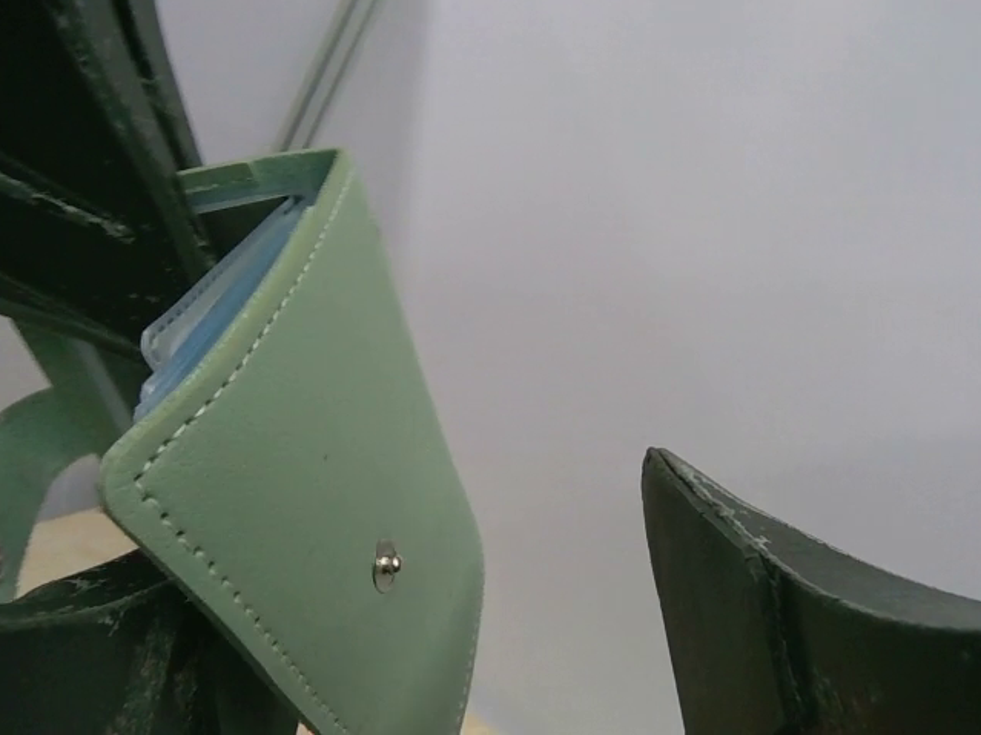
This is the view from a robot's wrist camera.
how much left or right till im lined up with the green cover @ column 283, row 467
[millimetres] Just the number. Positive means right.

-26

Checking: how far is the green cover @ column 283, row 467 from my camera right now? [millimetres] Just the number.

86

